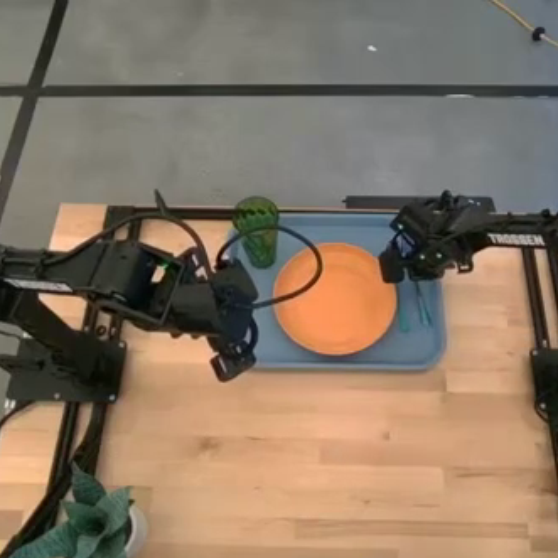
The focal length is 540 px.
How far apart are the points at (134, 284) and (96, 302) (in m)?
0.040
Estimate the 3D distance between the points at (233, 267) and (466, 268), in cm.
55.5
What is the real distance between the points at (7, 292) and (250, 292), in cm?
31.5
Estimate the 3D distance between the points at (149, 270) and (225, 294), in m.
0.083
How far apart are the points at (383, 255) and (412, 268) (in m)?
0.064
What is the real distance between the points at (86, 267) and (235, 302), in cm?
15.6
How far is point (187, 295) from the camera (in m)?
0.563
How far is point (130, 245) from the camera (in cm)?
55.0
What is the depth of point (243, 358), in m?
0.669
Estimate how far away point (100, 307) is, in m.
0.548
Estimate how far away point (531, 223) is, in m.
0.782
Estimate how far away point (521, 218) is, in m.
0.804
